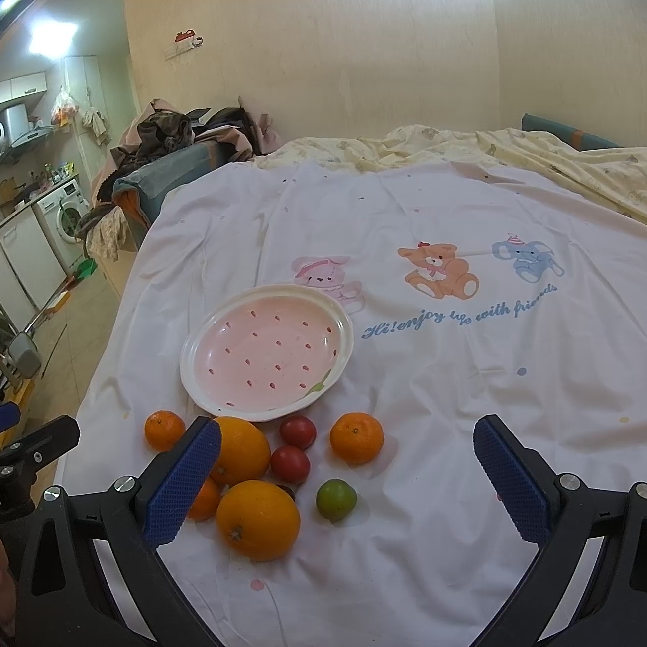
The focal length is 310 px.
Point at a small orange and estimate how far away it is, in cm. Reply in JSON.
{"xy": [356, 436], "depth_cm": 23.6}
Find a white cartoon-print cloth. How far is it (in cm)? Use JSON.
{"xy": [494, 290], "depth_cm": 37.5}
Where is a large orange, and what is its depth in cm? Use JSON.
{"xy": [256, 515], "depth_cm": 16.4}
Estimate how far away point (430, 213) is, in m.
0.547
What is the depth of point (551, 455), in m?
0.214
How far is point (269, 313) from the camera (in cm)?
39.0
